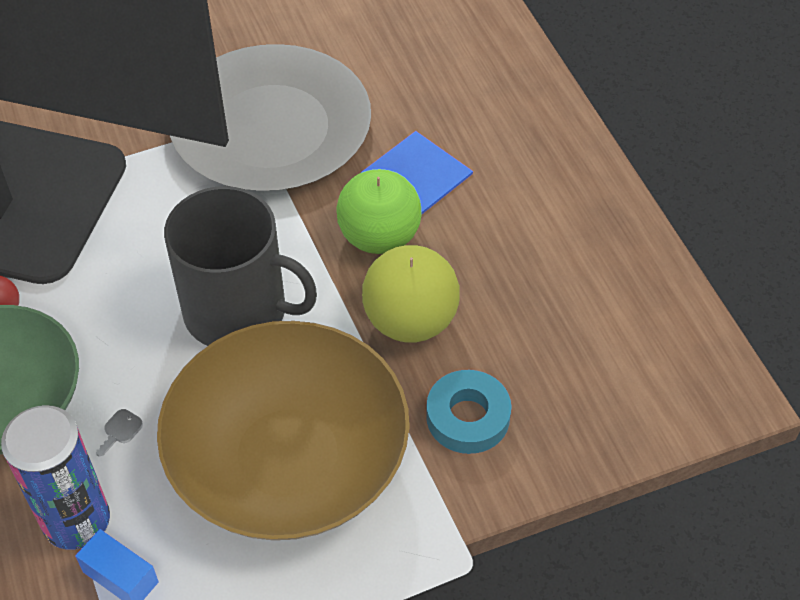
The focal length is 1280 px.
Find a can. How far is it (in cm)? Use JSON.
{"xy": [56, 475], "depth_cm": 89.4}
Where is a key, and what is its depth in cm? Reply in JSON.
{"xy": [120, 429], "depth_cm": 104.7}
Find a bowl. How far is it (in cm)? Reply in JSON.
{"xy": [283, 430], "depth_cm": 104.6}
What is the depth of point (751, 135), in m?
2.24
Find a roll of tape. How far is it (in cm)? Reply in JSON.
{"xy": [464, 431], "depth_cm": 102.9}
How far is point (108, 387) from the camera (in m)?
1.08
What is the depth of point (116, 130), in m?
1.25
